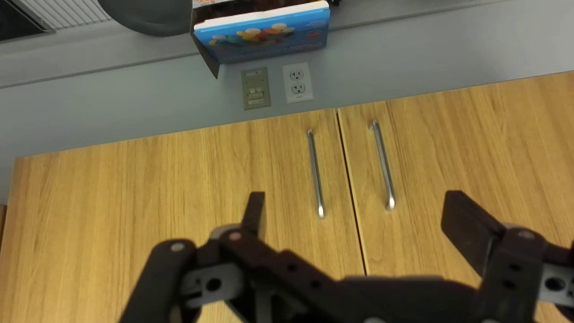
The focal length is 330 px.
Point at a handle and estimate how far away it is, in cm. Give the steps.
Pixel: (389, 186)
Opposite edges: (377, 121), (392, 209)
Size in the image = √((392 − 377)² + (209 − 121)²) = 89 px
Physical size ≈ 10.5 cm
Distance = focal length × physical size / size in the image = 330 × 10.5 / 89 = 38.9 cm
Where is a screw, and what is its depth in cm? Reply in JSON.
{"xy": [178, 246], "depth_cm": 10.7}
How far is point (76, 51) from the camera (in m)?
0.931
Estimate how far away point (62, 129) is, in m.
0.875
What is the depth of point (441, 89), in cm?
78.9
